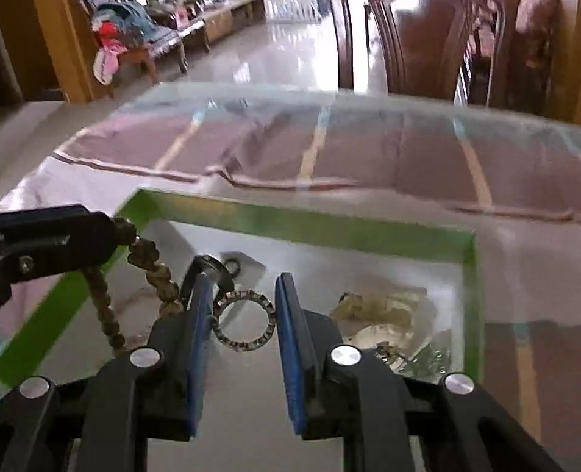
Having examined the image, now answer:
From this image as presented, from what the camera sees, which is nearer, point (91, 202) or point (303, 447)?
point (303, 447)

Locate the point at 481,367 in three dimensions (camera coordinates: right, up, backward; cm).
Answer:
(10.3, -7.2, -17.4)

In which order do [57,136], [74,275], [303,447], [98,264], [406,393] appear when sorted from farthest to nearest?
[57,136]
[74,275]
[303,447]
[98,264]
[406,393]

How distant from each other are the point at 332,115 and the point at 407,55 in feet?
1.301

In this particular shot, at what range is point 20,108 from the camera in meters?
3.026

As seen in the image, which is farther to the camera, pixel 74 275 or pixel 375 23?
pixel 375 23

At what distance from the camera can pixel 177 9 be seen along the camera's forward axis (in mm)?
2900

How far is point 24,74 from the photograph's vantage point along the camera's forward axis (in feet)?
9.585

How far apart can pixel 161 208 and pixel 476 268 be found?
0.255 meters

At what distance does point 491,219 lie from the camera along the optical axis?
346mm

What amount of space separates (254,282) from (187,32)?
3.399 m

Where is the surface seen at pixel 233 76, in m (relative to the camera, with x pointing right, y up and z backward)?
(-0.455, 1.317, -2.890)

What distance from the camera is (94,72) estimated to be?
2595 millimetres

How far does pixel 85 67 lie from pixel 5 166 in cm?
112.1

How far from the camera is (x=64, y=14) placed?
2231mm

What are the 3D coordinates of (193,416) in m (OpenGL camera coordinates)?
(-0.020, -0.040, -0.073)

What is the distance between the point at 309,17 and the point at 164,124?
440.1 cm

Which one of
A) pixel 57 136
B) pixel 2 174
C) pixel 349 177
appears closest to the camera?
pixel 349 177

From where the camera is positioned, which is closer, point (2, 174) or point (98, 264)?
point (98, 264)

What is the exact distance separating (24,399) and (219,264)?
23.8 centimetres

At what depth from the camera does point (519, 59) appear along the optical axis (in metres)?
1.860

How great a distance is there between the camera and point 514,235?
32.5cm

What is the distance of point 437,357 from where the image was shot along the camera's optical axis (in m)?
0.234
